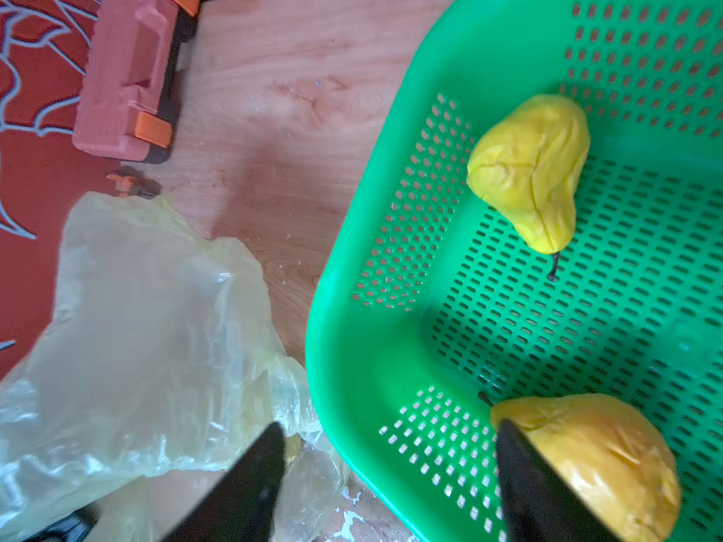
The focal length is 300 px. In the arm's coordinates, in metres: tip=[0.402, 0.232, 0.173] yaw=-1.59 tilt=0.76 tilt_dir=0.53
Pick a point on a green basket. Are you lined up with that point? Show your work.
Green basket: pixel (682, 319)
Where the gripper would land, going straight down: (482, 367)
Gap right in the image ≈ 0.118 m
Gap up in the image ≈ 0.034 m
Image right, in the arm's axes = (cos(yaw), sin(yaw)) = (cos(-1.59), sin(-1.59)) = (-0.019, -1.000)
Image up, in the arm's axes = (-sin(yaw), cos(yaw)) = (1.000, -0.019)
Move = gap right × image right + gap up × image up = 0.118 × (-0.019, -1.000) + 0.034 × (1.000, -0.019) = (0.032, -0.119) m
New position = tip + move = (0.402, 0.232) + (0.032, -0.119) = (0.434, 0.113) m
Length of the move = √(0.032² + (-0.119)²) = 0.123 m
Lined up (within 0.02 m)? 0.123 ≥ 0.02, so no
